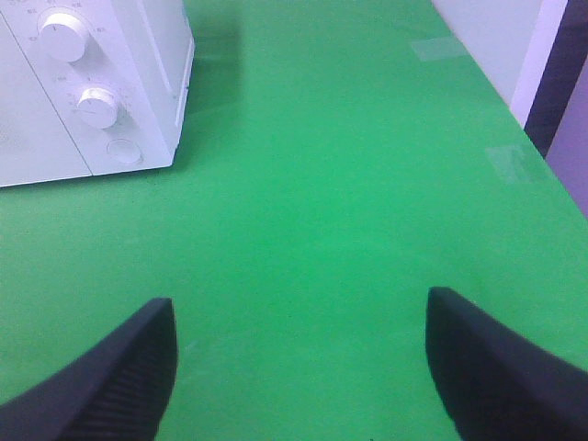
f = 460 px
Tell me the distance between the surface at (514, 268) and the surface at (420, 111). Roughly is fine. 24cm or so.
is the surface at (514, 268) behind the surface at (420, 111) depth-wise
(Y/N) N
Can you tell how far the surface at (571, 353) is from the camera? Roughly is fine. 36cm from the camera.
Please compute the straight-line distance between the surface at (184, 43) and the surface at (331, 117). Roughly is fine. Around 24cm, point to point.
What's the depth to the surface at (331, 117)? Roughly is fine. The surface at (331, 117) sits about 59cm away.
